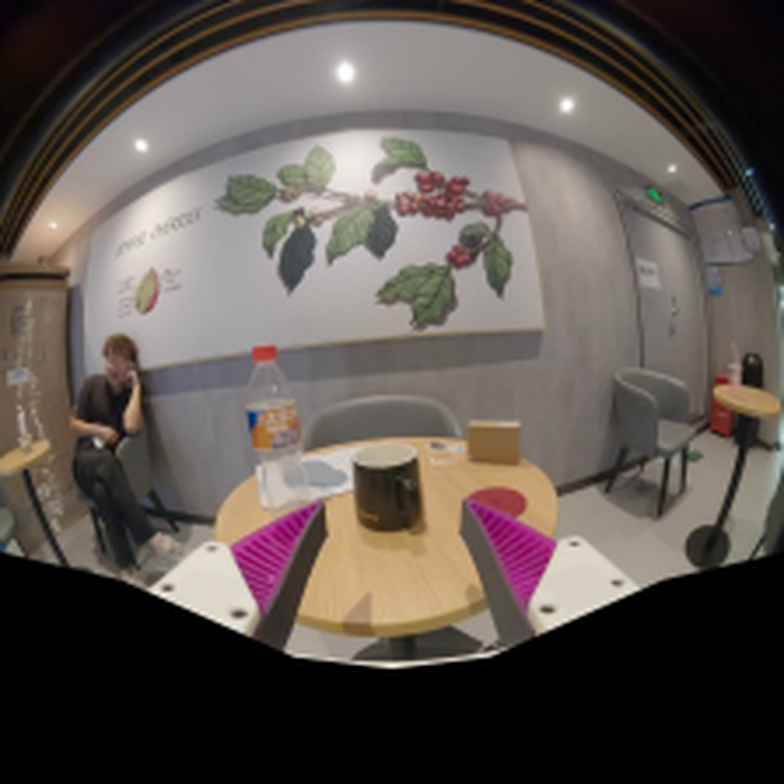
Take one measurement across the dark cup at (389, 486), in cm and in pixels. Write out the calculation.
Actual size: about 7.8 cm
Edge pixels: (355, 486), (418, 486)
Size in pixels = 418 - 355 = 63 px
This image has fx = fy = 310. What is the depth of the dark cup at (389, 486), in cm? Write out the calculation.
Distance from the camera = focal length * actual size / size in pixels = 310 * 7.8 / 63 = 38.4 cm
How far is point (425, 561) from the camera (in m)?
0.298
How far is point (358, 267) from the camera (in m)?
1.358
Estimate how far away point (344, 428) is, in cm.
132.9
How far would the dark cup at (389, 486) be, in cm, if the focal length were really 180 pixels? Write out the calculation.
Distance from the camera = focal length * actual size / size in pixels = 180 * 7.8 / 63 = 22.3 cm
